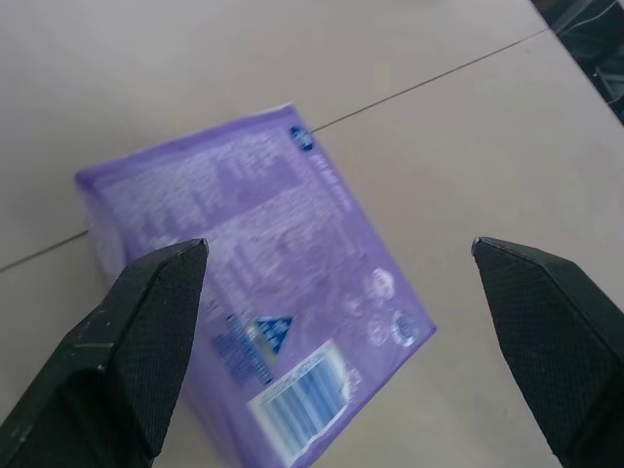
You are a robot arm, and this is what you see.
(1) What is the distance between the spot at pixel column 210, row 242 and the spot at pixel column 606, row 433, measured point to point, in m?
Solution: 0.109m
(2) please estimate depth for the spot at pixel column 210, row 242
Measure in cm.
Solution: 12.7cm
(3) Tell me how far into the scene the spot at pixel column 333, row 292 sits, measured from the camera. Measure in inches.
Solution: 5.6in
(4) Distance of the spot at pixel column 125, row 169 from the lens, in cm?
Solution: 12.3cm
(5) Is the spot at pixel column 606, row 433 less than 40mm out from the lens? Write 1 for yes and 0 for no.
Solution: 0
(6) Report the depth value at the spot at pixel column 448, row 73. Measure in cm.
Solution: 32.3cm
